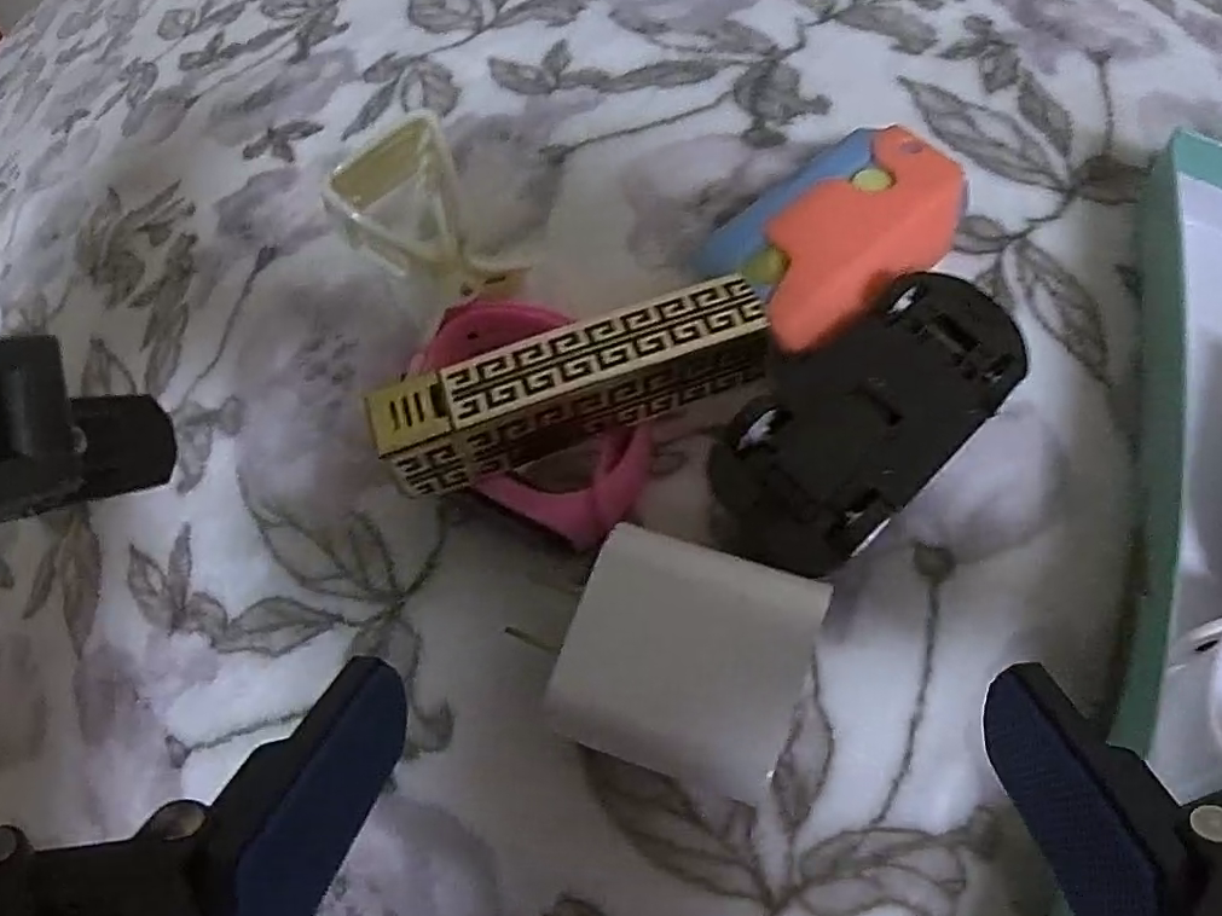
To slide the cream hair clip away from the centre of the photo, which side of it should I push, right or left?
right
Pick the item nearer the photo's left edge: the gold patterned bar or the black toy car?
the gold patterned bar
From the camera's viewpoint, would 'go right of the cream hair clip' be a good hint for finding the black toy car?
yes
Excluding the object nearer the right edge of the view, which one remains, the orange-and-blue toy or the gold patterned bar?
the gold patterned bar
